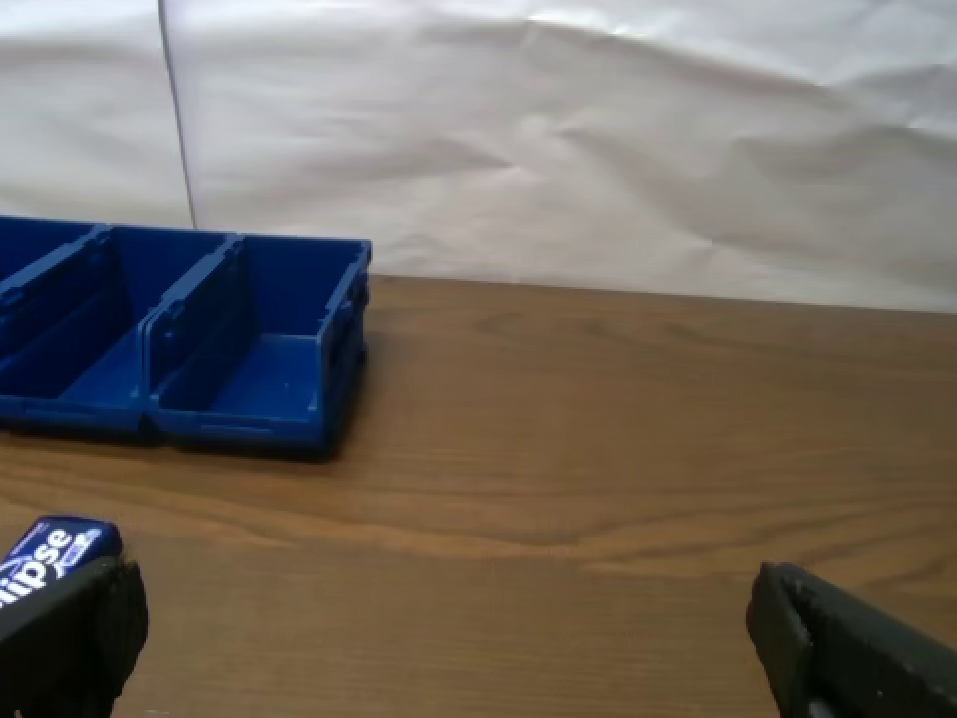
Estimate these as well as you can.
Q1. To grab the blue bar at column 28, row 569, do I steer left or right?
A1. left

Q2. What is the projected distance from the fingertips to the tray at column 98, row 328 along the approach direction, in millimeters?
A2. 340

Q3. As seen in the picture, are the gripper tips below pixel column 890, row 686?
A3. no

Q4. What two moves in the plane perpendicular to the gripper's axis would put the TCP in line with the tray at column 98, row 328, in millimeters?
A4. 258 left; 121 down

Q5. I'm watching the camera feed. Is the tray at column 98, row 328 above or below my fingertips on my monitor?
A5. above

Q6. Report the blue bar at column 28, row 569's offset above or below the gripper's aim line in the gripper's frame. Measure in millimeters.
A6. 130 down

